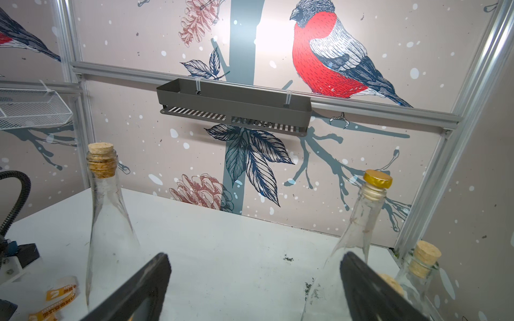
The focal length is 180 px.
The actual length of the rough cork stopper at column 427, row 253 is close to four centimetres.
Along the camera's viewing axis, the rough cork stopper at column 427, row 253 is twenty-one centimetres out.
Relative to the camera, the tall corked bottle at column 325, row 303 sits at a depth of twenty-six centimetres.
